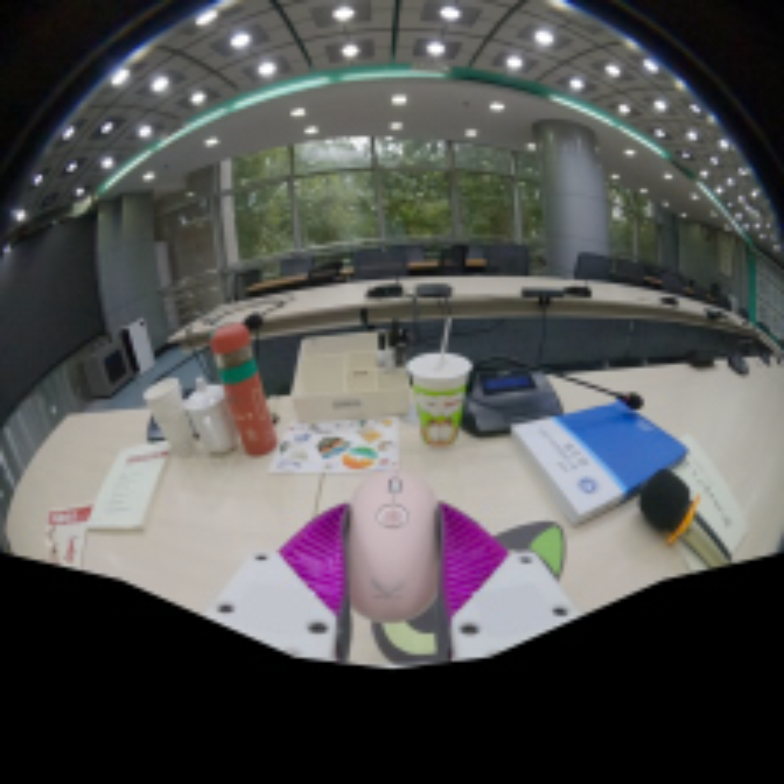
If the photo were rotated 180 degrees, would the cup be to the right or left of the blue book?
Answer: right
Does nudging the cup on its right side, as the camera sees it, move it farther or closer, relative to the blue book?
Answer: farther
